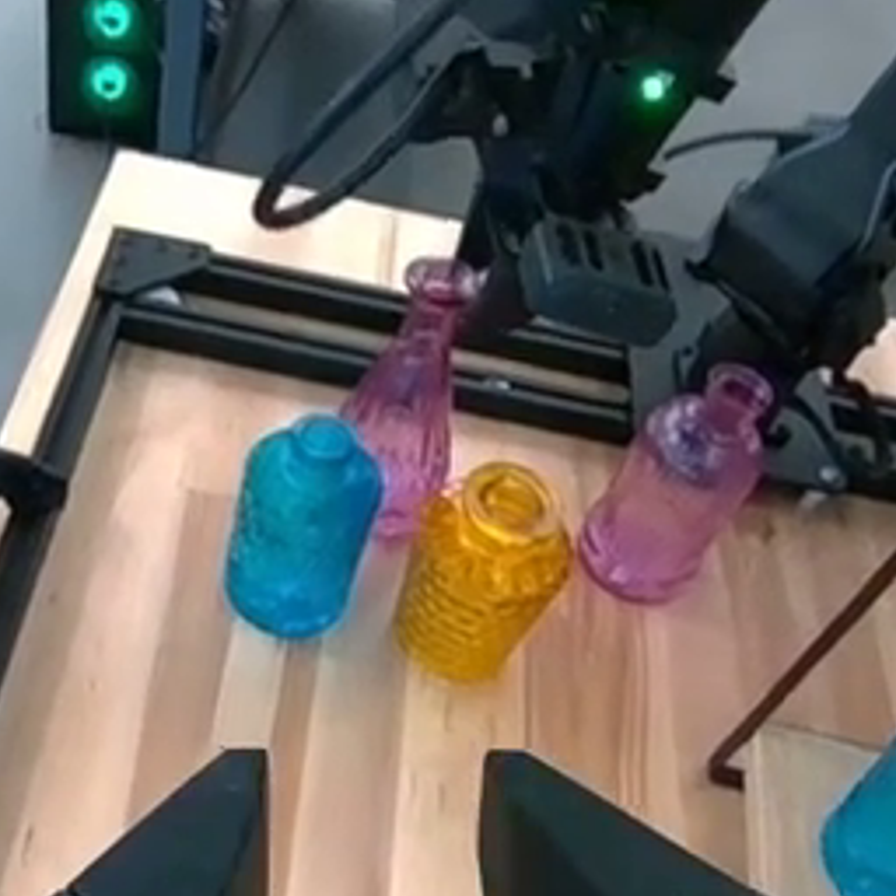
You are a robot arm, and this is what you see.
Q: Could you work out the distance between the black frame rail near (x=183, y=299) and the yellow vase near (x=484, y=575) in centimeters? No need to be exact.
A: 30cm
Q: How wide does the hand have to open to take the yellow vase in centimeters? No need to be exact.
A: 6cm
Q: From the camera, how far is the black frame rail near (x=183, y=299) in centimeters? No need to be exact.
A: 69cm
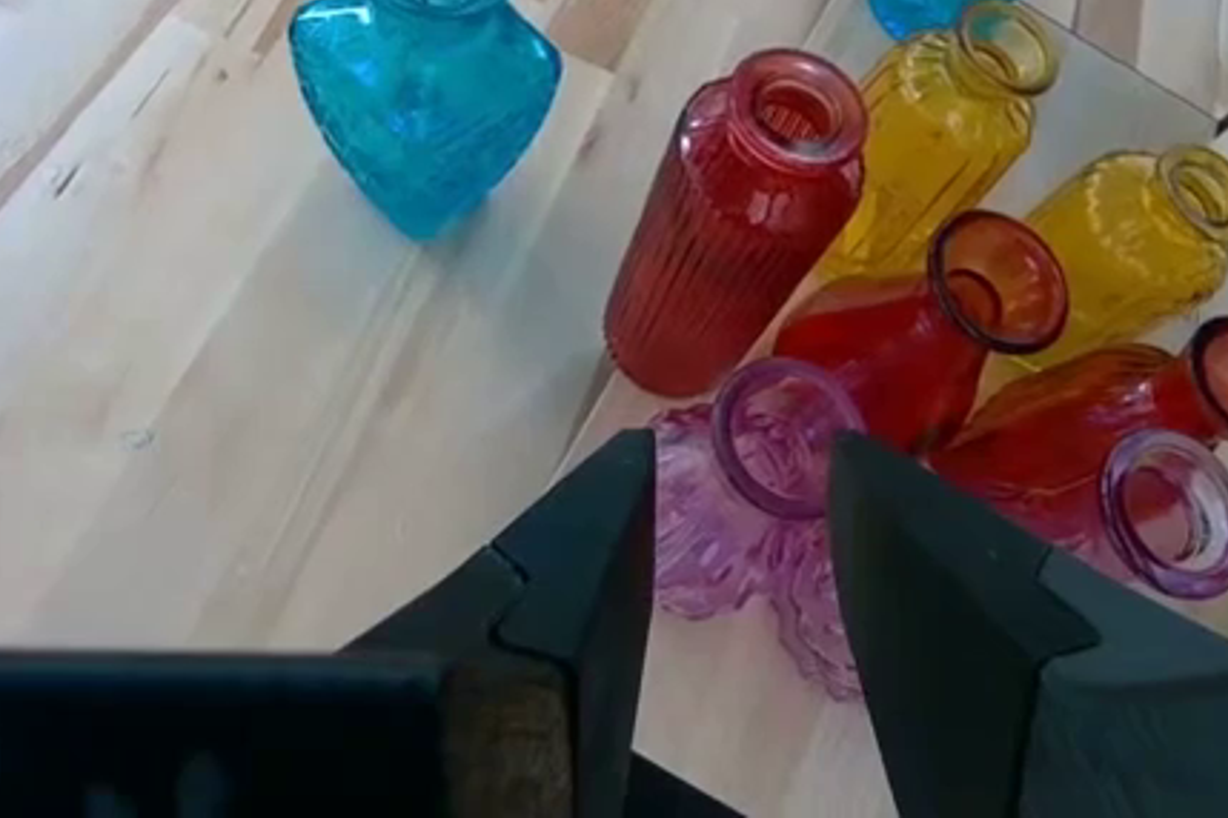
Q: Could you work out the distance between the red vase near (x=757, y=187) and the ribbed yellow vase near (x=1143, y=218) in centimeters? No need to be exact.
A: 15cm
Q: How wide does the hand have to open to take the red vase near (x=757, y=187) in centimeters? No need to be exact.
A: 5cm
Q: From the camera, how far is the red vase near (x=757, y=187) in centimeters? No need to be exact.
A: 24cm
